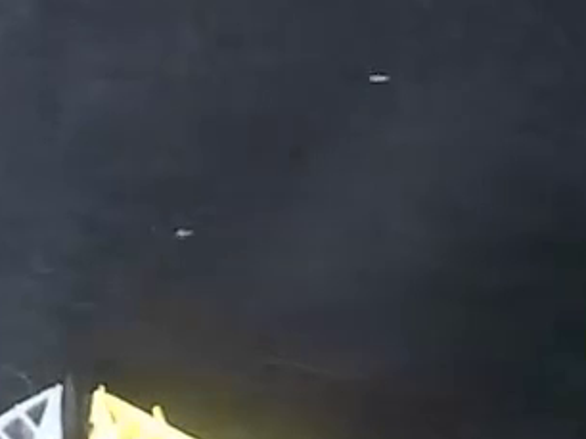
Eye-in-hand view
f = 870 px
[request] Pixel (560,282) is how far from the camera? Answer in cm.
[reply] 11.8cm.
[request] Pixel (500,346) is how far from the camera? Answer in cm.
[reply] 11.8cm.
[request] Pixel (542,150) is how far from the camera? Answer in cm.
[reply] 11.8cm.
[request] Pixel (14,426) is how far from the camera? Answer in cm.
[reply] 10.7cm.
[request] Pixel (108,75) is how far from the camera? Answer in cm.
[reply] 11.5cm.
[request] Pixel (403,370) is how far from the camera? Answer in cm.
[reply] 11.7cm.
